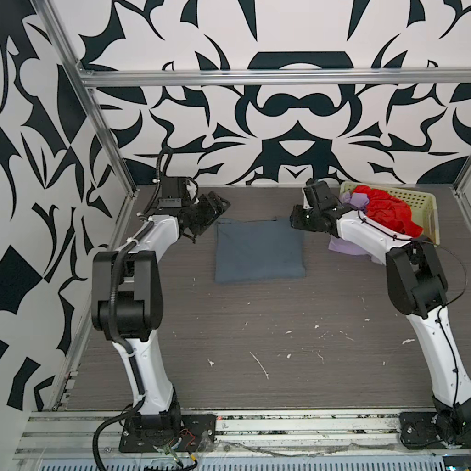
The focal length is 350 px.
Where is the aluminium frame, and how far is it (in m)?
(66, 432), 0.769 m
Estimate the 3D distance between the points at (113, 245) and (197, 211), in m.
0.448
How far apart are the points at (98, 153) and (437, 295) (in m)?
1.037
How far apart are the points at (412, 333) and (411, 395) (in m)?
0.230
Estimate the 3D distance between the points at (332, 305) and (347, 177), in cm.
50.7
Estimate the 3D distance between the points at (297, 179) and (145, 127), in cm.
53.0
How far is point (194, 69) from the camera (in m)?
0.940
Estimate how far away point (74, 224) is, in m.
0.957
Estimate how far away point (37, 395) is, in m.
0.804
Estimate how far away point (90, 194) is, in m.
1.041
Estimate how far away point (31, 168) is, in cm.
79.3
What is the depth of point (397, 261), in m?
0.616
